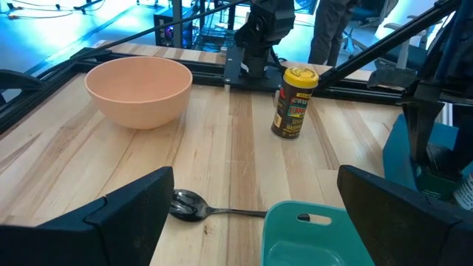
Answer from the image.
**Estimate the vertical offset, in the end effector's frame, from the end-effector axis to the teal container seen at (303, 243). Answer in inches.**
down: 5 inches

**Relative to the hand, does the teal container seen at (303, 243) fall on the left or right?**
right

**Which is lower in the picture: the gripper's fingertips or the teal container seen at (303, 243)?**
the teal container seen at (303, 243)

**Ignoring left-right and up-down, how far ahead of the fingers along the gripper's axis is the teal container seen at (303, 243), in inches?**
4 inches

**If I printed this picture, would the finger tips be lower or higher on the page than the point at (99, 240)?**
higher

